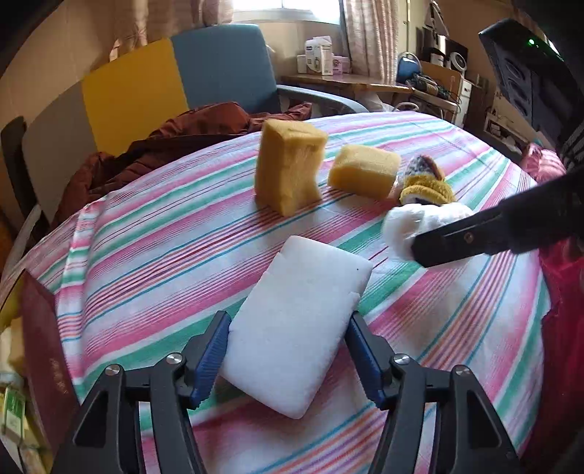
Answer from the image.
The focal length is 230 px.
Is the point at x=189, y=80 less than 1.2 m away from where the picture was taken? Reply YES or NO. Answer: YES
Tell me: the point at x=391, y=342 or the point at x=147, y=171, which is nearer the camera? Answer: the point at x=391, y=342
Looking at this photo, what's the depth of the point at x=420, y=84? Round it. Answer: 1.04 m
